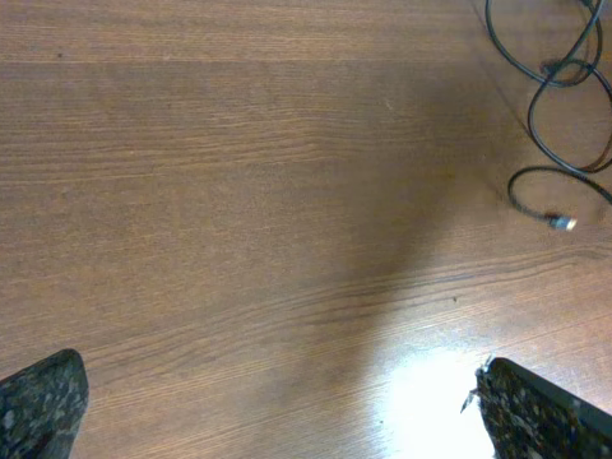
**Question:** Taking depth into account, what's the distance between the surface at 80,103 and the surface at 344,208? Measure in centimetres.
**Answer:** 26.0 centimetres

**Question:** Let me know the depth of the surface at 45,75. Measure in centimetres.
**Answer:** 33.9 centimetres

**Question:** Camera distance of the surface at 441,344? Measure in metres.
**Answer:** 0.447 metres

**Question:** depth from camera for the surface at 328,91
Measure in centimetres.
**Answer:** 43.8 centimetres

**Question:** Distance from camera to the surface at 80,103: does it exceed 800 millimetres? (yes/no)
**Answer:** no

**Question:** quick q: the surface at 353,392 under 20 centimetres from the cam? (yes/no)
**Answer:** no

